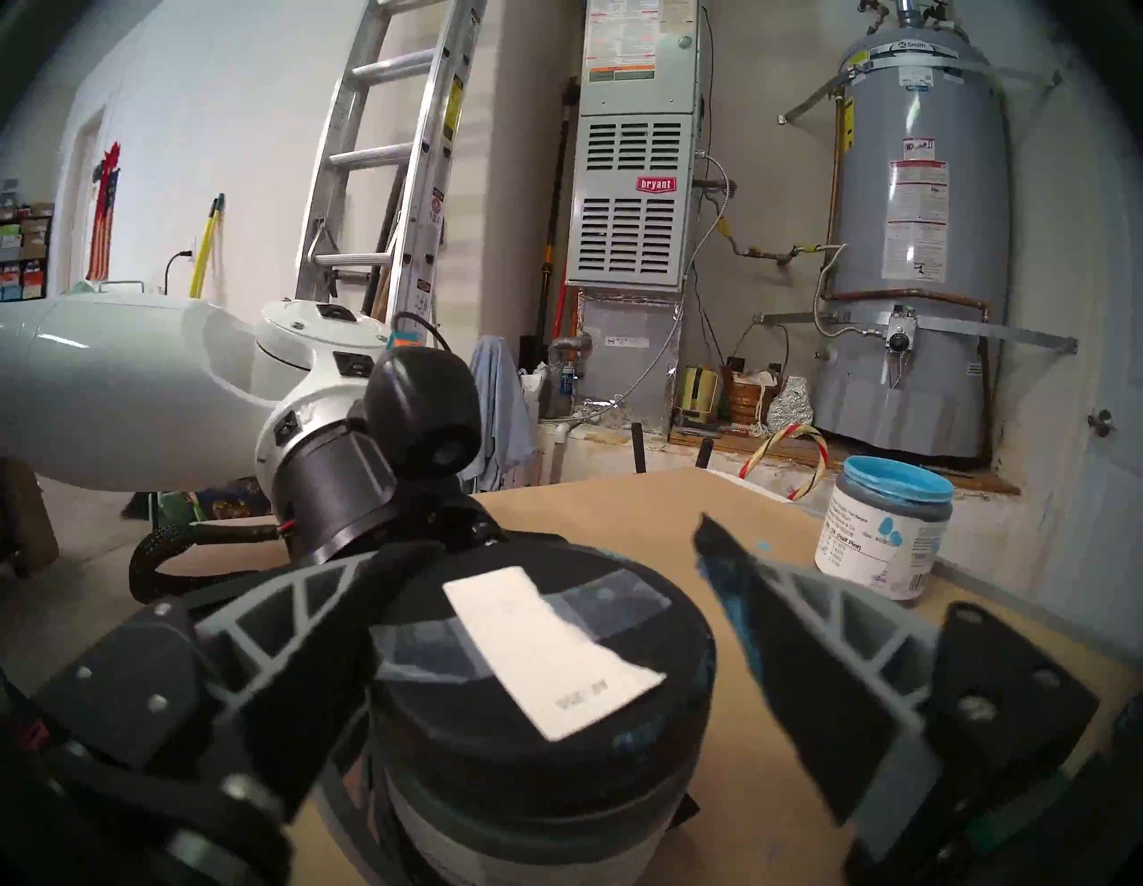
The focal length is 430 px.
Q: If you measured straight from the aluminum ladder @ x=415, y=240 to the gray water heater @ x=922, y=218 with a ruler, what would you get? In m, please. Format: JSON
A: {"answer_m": 1.478}
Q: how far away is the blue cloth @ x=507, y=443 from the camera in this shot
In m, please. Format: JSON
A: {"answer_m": 1.175}
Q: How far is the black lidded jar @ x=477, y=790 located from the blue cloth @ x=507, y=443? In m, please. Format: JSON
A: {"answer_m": 1.122}
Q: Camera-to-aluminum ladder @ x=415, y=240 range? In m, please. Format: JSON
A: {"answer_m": 1.080}
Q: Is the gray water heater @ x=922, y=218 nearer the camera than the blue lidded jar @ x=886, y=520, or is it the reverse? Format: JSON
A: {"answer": "blue lidded jar"}
